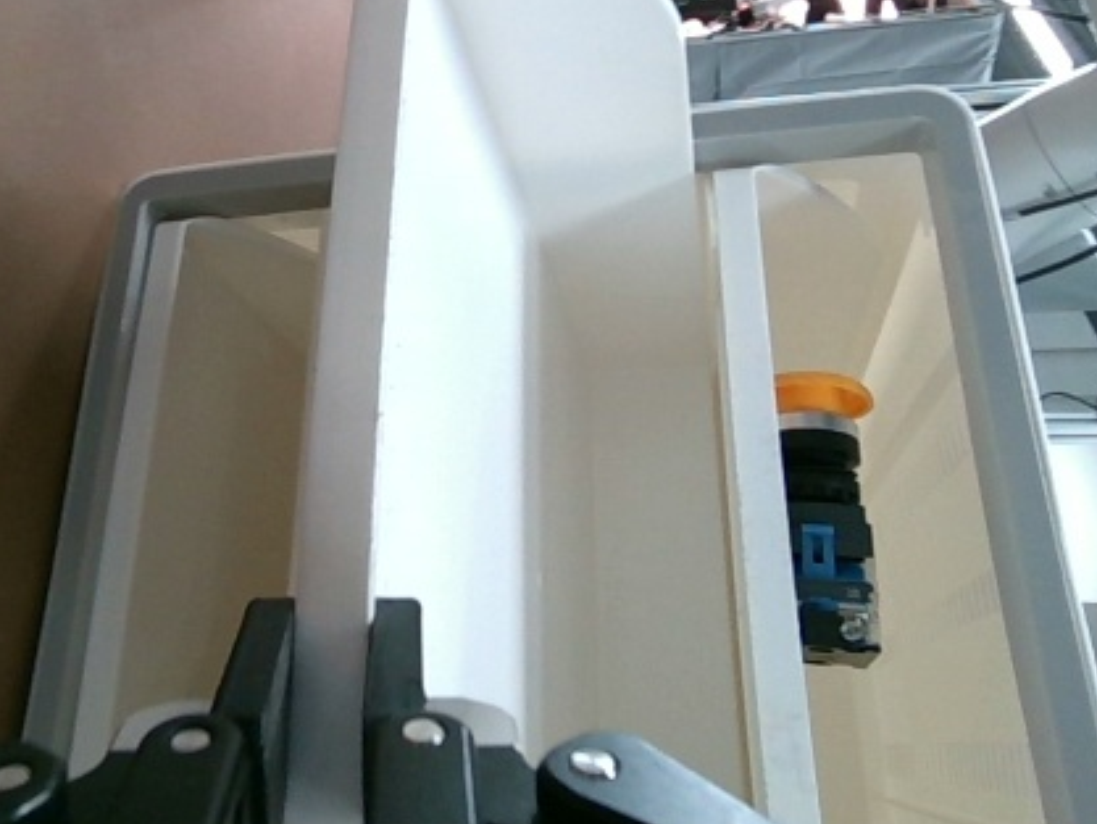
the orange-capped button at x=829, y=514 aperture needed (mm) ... 21
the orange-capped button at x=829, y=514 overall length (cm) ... 8.1
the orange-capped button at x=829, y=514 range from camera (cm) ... 28.3
